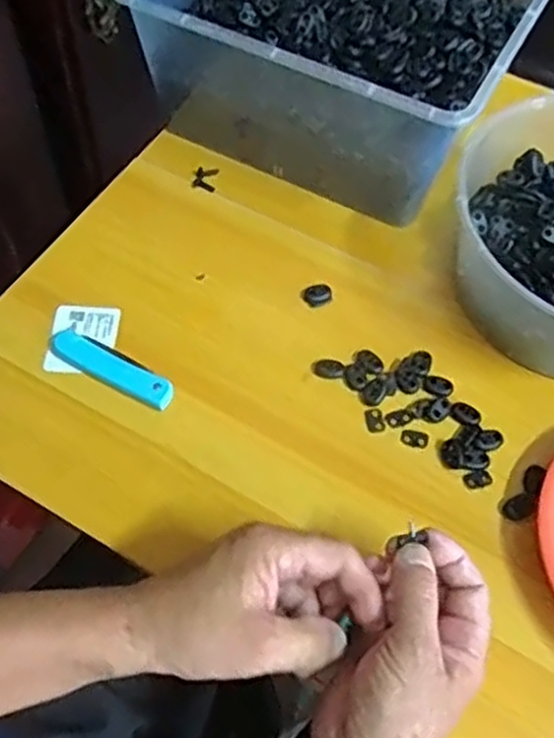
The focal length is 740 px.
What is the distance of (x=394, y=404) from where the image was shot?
54.3cm

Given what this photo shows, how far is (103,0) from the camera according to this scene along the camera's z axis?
26.71 inches

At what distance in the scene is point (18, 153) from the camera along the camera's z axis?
0.766 meters

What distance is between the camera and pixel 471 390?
55.5cm

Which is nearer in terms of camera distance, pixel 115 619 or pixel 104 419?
pixel 115 619

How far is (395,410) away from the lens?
54.2 cm

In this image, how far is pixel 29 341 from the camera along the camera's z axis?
0.556 metres

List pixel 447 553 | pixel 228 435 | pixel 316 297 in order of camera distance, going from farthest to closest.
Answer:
pixel 316 297
pixel 228 435
pixel 447 553

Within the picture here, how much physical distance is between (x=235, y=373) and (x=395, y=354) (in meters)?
0.123

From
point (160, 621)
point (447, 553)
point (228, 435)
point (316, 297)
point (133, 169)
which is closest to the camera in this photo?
point (160, 621)

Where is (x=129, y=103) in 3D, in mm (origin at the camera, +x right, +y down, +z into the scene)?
(-155, -279, 767)

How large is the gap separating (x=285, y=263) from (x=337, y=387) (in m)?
0.122

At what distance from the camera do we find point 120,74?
74.0 cm

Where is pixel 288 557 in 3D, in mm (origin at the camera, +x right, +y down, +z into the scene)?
(6, 98, 391)

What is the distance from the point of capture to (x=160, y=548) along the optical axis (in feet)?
1.597

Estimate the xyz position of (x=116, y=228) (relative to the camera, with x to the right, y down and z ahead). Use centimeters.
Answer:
(-13.4, -11.8, 61.3)

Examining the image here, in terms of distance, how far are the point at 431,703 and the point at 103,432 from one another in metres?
0.281

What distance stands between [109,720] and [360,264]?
0.386m

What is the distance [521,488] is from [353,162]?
280 millimetres

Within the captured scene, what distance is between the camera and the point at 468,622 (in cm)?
40.8

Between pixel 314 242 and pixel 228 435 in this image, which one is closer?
pixel 228 435

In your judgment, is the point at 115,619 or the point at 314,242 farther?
the point at 314,242

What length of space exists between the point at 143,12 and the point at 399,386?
1.132 ft
